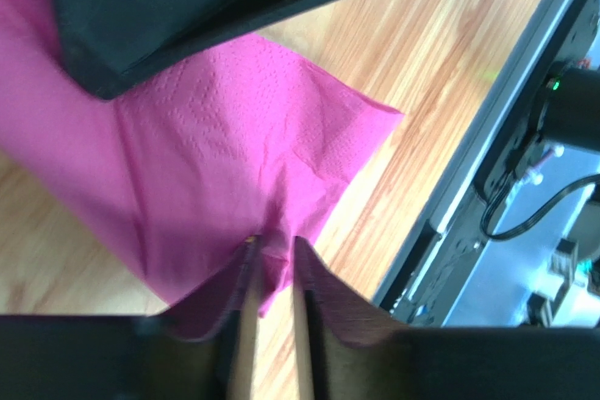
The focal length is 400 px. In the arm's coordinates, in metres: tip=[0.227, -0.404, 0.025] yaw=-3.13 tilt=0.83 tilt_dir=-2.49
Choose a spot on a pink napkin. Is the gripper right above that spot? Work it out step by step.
Pink napkin: pixel (214, 160)
Spot straight below the gripper: (271, 244)
Error right in the image ≈ -0.019 m
Error up in the image ≈ 0.035 m
Image right, in the arm's axes = (cos(yaw), sin(yaw)) = (cos(-3.13), sin(-3.13)) = (-1.000, -0.012)
Image up, in the arm's axes = (-sin(yaw), cos(yaw)) = (0.012, -1.000)
Move = error right × image right + error up × image up = -0.019 × (-1.000, -0.012) + 0.035 × (0.012, -1.000) = (0.019, -0.035) m
Target = tip + move = (0.227, -0.404) + (0.019, -0.035) = (0.246, -0.439) m
Distance to move = √(0.019² + (-0.035)²) = 0.040 m
Lined up (within 0.02 m)? 0.040 ≥ 0.02, so no
